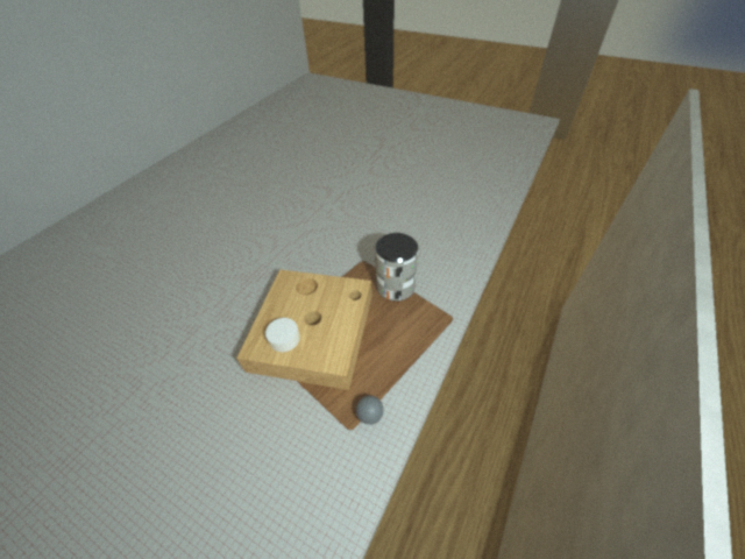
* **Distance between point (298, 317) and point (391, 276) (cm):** 17.1
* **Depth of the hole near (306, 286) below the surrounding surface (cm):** 1.8
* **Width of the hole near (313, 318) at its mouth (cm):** 2.9
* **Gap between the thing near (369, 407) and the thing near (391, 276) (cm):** 19.6
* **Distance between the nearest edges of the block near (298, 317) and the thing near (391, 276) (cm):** 1.4
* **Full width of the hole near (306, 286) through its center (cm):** 3.9
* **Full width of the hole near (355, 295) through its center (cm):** 2.3
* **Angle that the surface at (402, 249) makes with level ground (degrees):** 0
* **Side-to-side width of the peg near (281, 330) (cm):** 4.8
